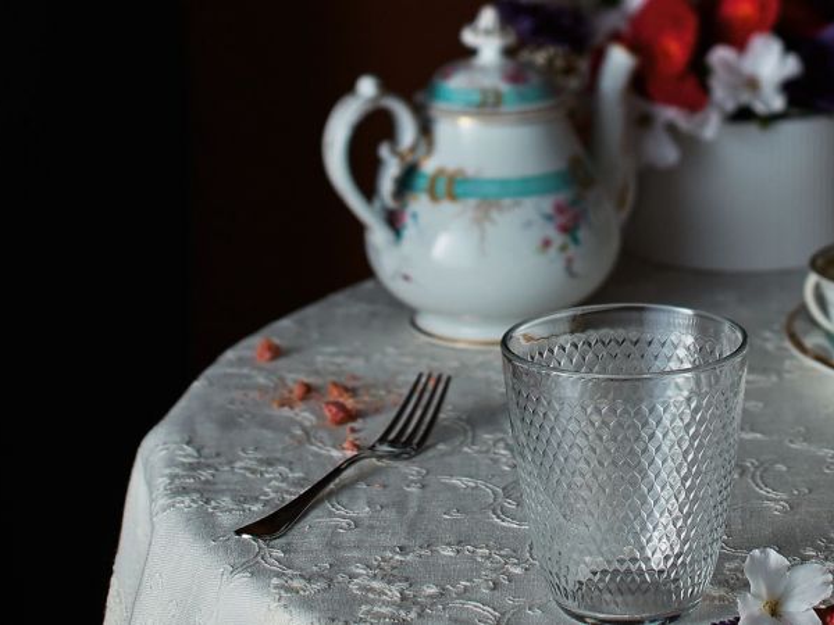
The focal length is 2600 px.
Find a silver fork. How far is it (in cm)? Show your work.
Position in the image: (381, 447)
Edge pixels: (257, 538), (449, 388)
Apparent size = √((449 − 257)² + (538 − 388)²) = 244 px
True size ≈ 9.9 cm
Distance from the camera = focal length × true size / apparent size = 2600 × 9.9 / 244 = 105.5 cm
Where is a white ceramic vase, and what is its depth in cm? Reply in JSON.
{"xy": [751, 199], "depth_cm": 132.5}
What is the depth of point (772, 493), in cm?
100.4
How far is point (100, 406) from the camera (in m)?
1.69
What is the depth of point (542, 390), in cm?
89.0
